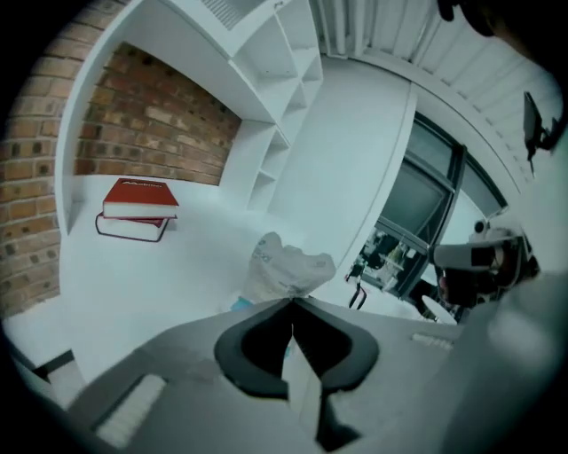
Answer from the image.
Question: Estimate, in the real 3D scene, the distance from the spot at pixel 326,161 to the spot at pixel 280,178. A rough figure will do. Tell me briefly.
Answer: ~0.43 meters

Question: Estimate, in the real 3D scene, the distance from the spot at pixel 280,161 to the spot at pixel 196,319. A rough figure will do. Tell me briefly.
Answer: ~0.93 meters

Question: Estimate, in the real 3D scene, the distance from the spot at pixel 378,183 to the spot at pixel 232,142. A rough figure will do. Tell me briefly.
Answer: ~1.15 meters

